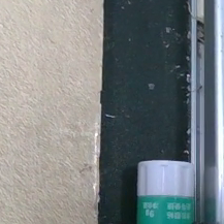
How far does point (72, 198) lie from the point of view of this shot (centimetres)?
13.6 cm
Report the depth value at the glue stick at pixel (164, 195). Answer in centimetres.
13.7 cm
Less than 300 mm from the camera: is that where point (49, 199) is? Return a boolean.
true
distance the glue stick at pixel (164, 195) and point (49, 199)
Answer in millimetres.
35 mm
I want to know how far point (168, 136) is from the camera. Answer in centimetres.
15.0 cm
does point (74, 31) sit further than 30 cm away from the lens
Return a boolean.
false
